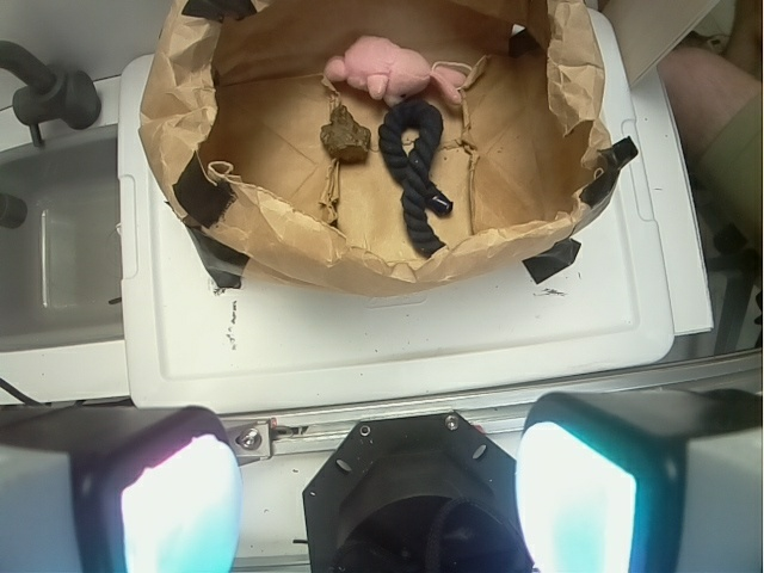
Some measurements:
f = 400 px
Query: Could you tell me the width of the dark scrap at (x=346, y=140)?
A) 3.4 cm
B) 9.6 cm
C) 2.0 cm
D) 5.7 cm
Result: A)
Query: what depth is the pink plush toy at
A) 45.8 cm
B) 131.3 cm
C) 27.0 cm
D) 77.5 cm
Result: C)
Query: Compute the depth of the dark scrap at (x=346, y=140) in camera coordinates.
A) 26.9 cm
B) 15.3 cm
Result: A)
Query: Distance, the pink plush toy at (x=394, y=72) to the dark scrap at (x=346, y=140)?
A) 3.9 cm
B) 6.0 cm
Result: B)
